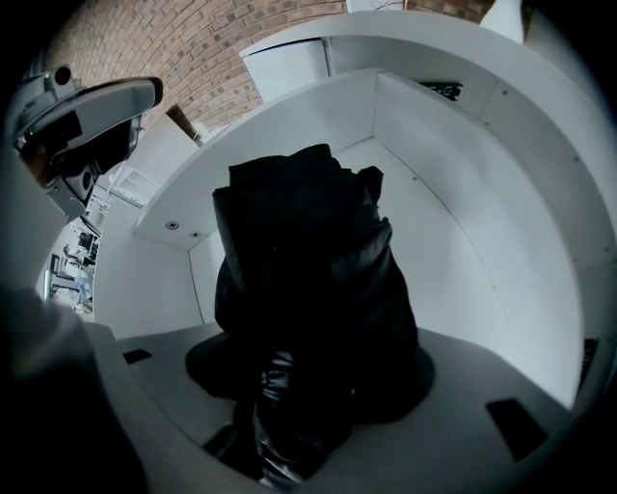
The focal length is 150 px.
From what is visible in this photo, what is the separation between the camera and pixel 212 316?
14.0cm

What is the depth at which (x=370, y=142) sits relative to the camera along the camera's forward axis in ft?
0.483

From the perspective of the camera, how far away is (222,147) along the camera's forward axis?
0.093 metres

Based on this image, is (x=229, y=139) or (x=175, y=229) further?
(x=175, y=229)

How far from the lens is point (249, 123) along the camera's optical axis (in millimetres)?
87

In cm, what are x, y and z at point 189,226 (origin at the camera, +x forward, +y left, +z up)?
(14.0, 14.0, 2.2)

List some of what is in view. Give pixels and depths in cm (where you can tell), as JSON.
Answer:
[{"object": "black folded fabric umbrella", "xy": [309, 270], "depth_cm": 8.2}, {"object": "open white drawer", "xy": [464, 232]}]

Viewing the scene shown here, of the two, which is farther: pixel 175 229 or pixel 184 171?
pixel 175 229

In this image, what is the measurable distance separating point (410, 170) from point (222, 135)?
179 millimetres

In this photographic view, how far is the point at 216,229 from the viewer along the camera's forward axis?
6.59 inches

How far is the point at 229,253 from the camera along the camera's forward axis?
80 mm

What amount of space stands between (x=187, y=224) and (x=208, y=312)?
10.5 cm

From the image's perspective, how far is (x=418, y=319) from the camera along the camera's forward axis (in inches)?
3.74

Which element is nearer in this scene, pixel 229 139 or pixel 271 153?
pixel 229 139

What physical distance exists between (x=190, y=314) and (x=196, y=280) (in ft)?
0.143

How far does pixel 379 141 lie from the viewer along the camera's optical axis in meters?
0.144

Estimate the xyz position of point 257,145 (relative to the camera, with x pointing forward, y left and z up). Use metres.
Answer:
(0.107, 0.045, 0.086)

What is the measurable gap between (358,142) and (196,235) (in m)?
0.232
